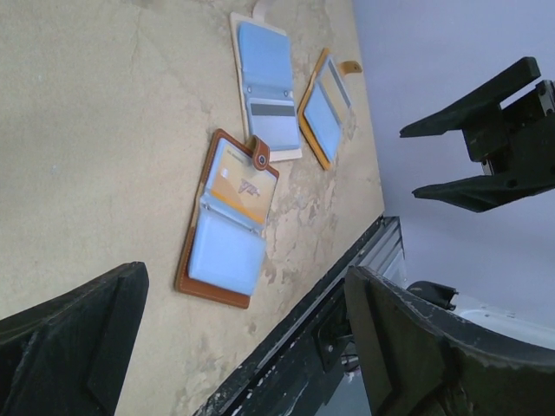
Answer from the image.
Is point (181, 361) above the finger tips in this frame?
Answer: no
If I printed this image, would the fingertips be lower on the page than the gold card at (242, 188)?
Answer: yes
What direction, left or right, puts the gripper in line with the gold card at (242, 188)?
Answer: left
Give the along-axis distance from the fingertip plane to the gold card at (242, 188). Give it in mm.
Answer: 191 mm
